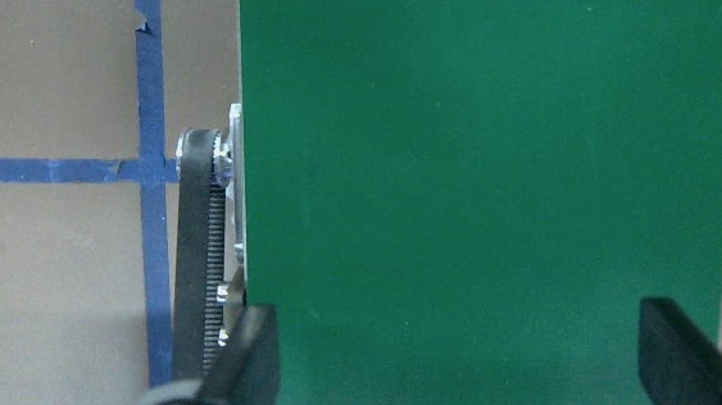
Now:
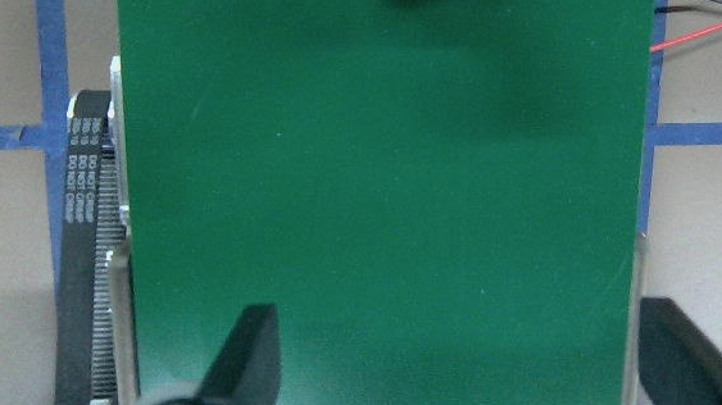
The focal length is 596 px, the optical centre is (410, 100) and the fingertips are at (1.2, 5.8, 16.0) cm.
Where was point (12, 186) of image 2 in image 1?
[108, 217]
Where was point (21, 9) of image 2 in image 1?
[121, 50]
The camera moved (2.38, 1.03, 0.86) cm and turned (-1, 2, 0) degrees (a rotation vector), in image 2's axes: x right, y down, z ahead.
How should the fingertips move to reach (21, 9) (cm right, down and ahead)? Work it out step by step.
Match in image 1: (121, 50)
Lens distortion: small
Corrected for the turn = (121, 50) rotated by (1, -2, 0) degrees = (94, 39)
Parallax in x = 94 − 21 = 73 px
Pixels from centre = 94 − 410 = -316 px
Depth = (focal length × move right − pixels from centre × move ahead) ÷ parallax = (596 × 2.38 − (-316) × 0.86) ÷ 73 = (1418.48 − (-271.76)) ÷ 73 = 1690.24 ÷ 73 = 23.2 cm
Right of the camera = (x − centre x) × depth ÷ focal length = (21 − 410) × 23.2 ÷ 596 = -15.1 cm
Down from the camera = (y − centre y) × depth ÷ focal length = (9 − 100) × 23.2 ÷ 596 = -3.5 cm
From the fingertips = (right, down, depth) − fingertips = (-15.1, -3.5, 23.2) − (1.2, 5.8, 16.0) = (-16.3, -9.3, 7.2) cm
Would closing now pinch that exact spot? no
